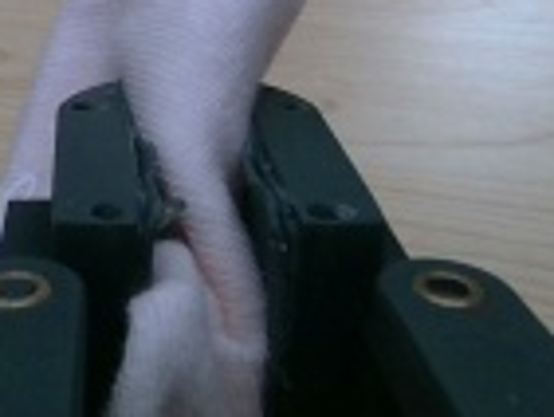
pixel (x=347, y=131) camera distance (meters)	0.28
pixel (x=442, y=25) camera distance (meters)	0.31
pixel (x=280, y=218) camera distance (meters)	0.08
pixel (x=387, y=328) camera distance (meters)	0.07
